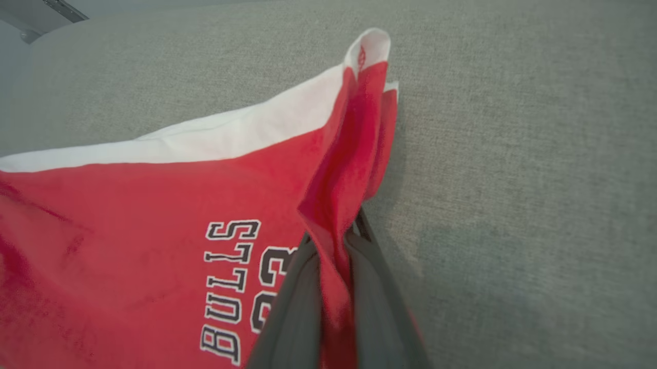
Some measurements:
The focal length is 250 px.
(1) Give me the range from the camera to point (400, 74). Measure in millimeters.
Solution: 139 mm
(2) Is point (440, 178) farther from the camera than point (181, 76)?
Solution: no
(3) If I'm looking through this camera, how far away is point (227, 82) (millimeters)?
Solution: 167 mm
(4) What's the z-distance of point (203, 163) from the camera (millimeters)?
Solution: 135 mm
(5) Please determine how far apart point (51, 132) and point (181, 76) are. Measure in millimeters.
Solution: 142 mm
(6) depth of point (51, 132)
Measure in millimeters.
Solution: 209 mm
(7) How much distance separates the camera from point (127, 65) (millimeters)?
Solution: 207 mm
